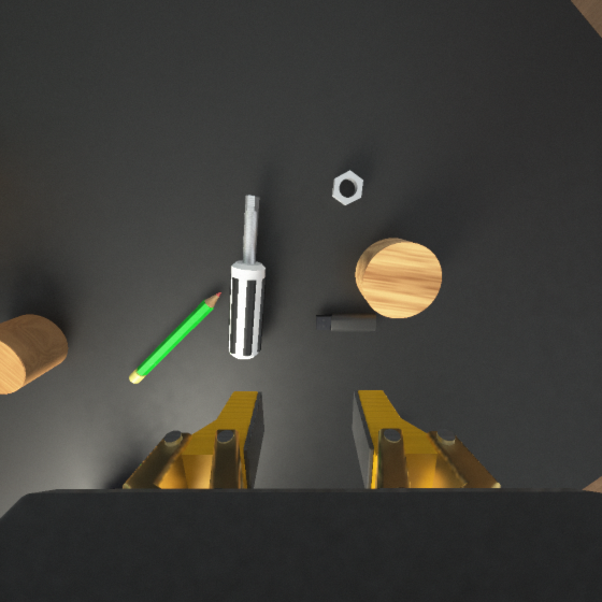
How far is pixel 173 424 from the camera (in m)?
0.27

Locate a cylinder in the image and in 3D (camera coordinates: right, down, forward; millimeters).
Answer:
[398, 277], at (67, -16, 191)

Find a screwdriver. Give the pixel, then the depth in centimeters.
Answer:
(247, 291), 20.0 centimeters

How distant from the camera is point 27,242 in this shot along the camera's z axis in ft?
0.71

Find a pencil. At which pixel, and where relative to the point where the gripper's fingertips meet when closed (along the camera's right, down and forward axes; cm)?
[173, 339], offset (-10.8, -1.0, 12.4)

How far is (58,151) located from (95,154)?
26 mm

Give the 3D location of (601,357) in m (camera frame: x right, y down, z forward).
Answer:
(0.259, 0.049, 0.241)

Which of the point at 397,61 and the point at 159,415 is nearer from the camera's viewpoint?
the point at 397,61

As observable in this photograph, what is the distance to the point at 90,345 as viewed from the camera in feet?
0.80

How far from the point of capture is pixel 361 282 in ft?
0.64

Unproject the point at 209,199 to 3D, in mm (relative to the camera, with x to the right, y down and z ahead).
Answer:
(-68, -75, 205)

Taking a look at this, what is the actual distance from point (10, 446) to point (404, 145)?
45.1 centimetres

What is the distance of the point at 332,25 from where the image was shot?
173 millimetres

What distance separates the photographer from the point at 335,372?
249 millimetres

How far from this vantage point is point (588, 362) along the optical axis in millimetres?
242

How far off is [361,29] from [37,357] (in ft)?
1.06

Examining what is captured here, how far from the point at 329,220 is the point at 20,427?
352 millimetres

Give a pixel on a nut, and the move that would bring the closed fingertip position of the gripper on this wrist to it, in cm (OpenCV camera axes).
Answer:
(356, 184), offset (3.6, -12.3, 8.7)

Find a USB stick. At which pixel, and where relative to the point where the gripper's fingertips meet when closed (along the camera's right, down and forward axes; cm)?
(346, 321), offset (3.4, -2.5, 11.6)

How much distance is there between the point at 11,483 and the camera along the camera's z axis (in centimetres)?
29.5

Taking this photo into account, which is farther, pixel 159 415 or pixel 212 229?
pixel 159 415

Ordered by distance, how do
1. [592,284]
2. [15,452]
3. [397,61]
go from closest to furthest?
[397,61]
[592,284]
[15,452]
